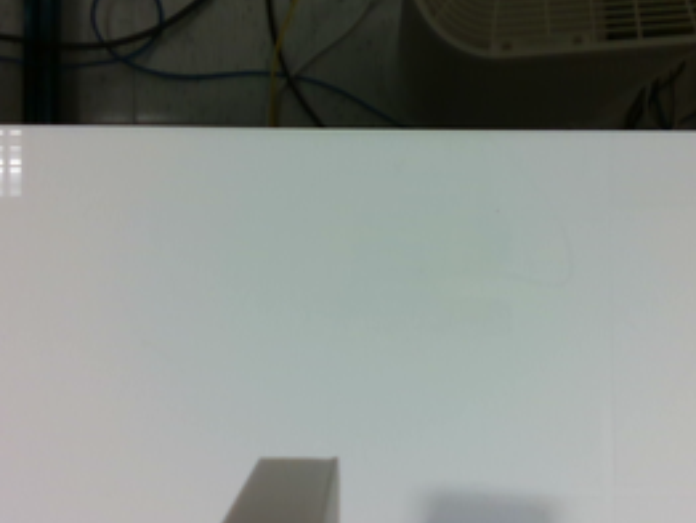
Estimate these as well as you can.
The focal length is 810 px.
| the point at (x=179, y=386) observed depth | 0.41 metres. |
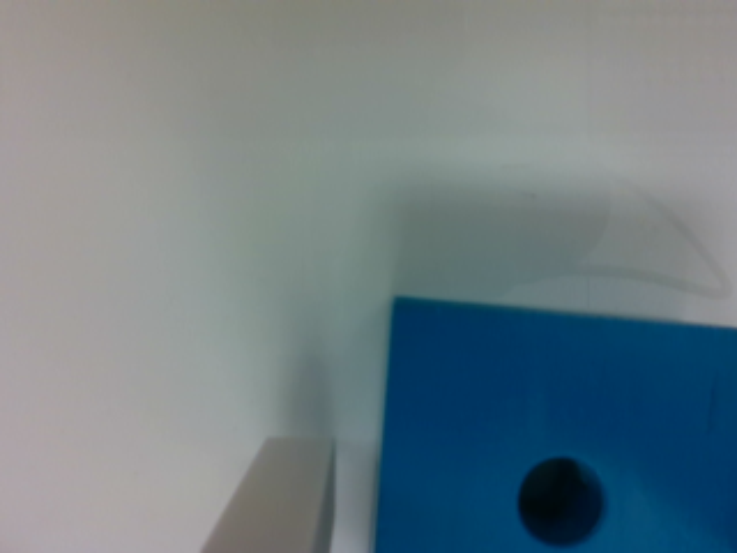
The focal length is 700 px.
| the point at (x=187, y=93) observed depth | 0.16 metres. |
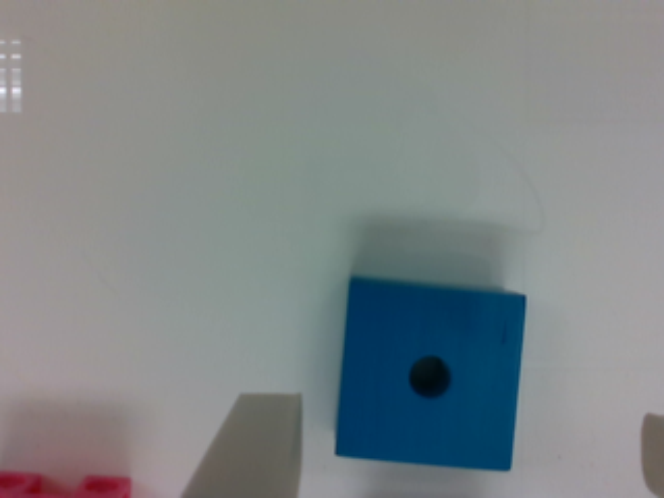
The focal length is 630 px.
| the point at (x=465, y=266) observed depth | 0.27 metres. |
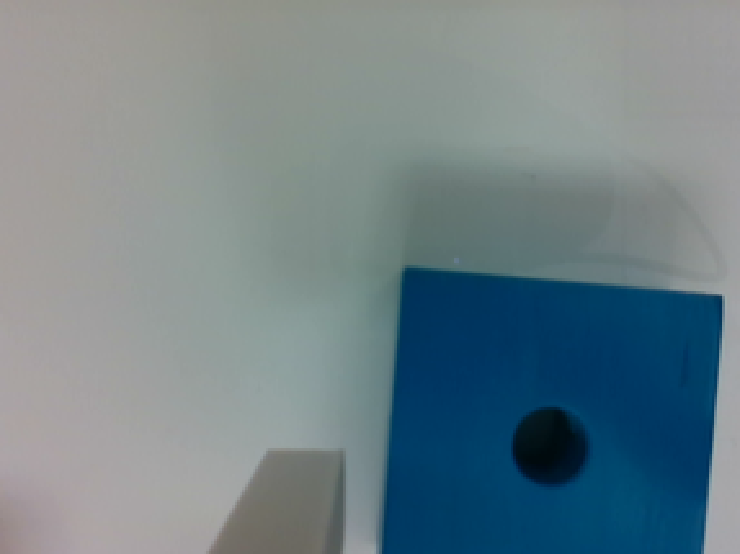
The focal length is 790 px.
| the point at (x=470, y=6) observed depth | 0.19 metres. |
